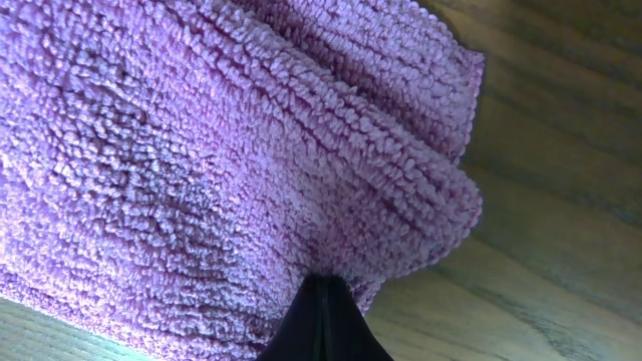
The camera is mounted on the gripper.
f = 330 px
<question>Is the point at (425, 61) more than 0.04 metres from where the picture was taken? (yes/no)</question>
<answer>Yes</answer>
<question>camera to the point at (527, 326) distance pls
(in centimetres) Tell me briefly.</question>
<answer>The point at (527, 326) appears at a camera distance of 10.1 centimetres.</answer>
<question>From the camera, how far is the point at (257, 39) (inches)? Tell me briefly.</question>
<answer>The point at (257, 39) lies at roughly 3.0 inches from the camera.</answer>
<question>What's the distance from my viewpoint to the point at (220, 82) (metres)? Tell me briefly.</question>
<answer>In camera coordinates, the point at (220, 82) has a depth of 0.080 metres.</answer>
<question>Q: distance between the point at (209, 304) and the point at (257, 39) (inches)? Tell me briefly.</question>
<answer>Straight-line distance, the point at (209, 304) to the point at (257, 39): 3.2 inches.</answer>
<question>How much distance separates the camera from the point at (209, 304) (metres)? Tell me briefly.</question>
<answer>The point at (209, 304) has a depth from the camera of 0.104 metres.</answer>
